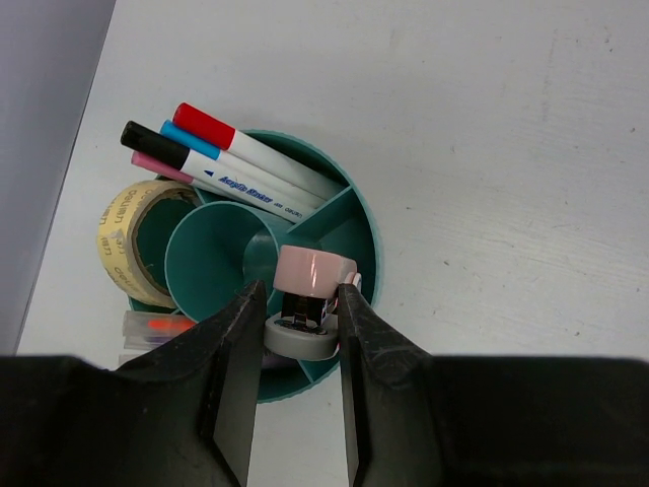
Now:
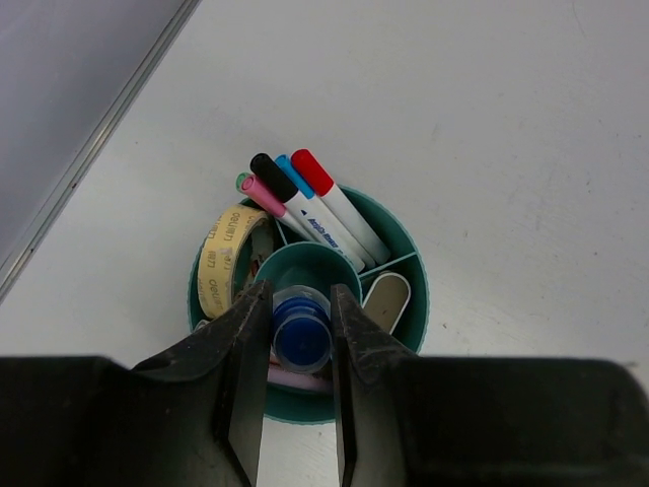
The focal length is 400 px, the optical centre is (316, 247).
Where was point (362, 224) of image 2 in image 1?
[296, 168]
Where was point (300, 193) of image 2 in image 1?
[195, 153]
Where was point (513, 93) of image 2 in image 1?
out of view
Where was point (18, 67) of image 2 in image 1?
out of view
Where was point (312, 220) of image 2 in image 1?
[225, 179]
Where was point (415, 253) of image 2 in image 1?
[350, 186]
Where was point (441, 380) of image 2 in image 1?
on the gripper
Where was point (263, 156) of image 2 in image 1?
[135, 121]
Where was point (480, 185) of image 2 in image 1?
[459, 85]
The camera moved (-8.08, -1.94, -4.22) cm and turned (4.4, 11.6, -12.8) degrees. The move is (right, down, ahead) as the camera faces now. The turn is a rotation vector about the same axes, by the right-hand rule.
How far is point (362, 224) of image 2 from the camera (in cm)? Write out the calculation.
Match in image 1: (296, 168)
Lens distortion: small
Corrected for the turn = (296, 168) rotated by (-4.4, -11.6, 12.8) degrees = (229, 186)
Shift in x = 229 - 362 = -133 px
Pixels from centre = 229 - 316 = -87 px
Depth = (focal length · move right - pixels from centre · move ahead) / shift = (400 · (-8.08) - (-87) · (-4.22)) / (-133) = (-3232 - 367.14) / (-133) = -3599.14 / (-133) = 27.1 cm
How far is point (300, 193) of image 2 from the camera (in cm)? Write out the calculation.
Match in image 1: (195, 153)
Lens distortion: small
Corrected for the turn = (195, 153) rotated by (-4.4, -11.6, 12.8) degrees = (126, 143)
Shift in x = 126 - 300 = -174 px
Pixels from centre = 126 - 316 = -190 px
Depth = (focal length · move right - pixels from centre · move ahead) / shift = (400 · (-8.08) - (-190) · (-4.22)) / (-174) = (-3232 - 801.8) / (-174) = -4033.8 / (-174) = 23.2 cm
